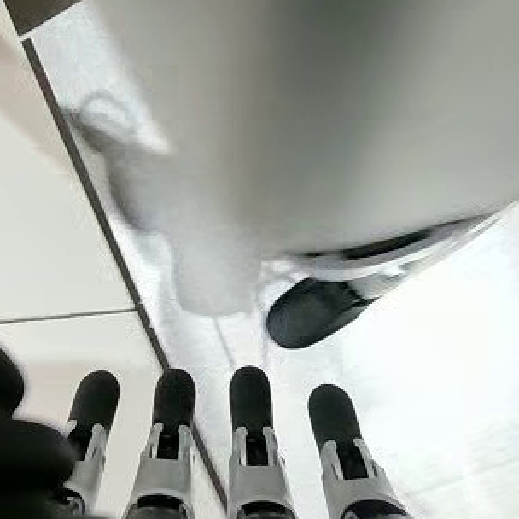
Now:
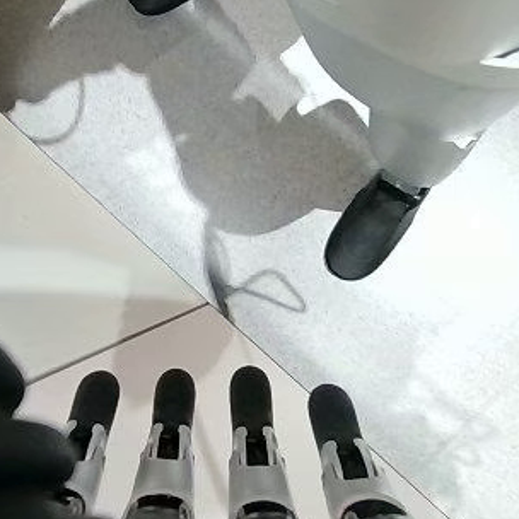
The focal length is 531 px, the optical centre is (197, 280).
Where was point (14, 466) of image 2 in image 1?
on the gripper
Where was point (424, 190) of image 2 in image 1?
[368, 299]
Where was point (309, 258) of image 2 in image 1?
[251, 308]
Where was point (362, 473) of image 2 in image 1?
on the gripper
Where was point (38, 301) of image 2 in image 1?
out of view
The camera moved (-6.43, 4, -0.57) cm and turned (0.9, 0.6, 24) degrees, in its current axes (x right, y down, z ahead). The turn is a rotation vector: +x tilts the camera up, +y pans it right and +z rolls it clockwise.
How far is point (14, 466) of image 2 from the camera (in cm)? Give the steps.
Same point in image 1: it moves with the camera, so can't triangulate
Depth by eye ≈ 6.0 cm
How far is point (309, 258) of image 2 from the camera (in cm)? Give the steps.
Same point in image 1: (251, 308)
Lens distortion: small
With the camera's turn undone = (251, 308) rotated by (-0.9, -0.6, -24) degrees = (254, 293)
Parallax in x = 254 - 309 = -55 px
Pixels from centre = 254 - 197 = 57 px
Depth = (focal length * move right - pixels from centre * move ahead) / parallax = (531 * (-6.43) - 57 * (-0.57)) / (-55) = (-3414.33 - (-32.49)) / (-55) = -3381.84 / (-55) = 61.5 cm
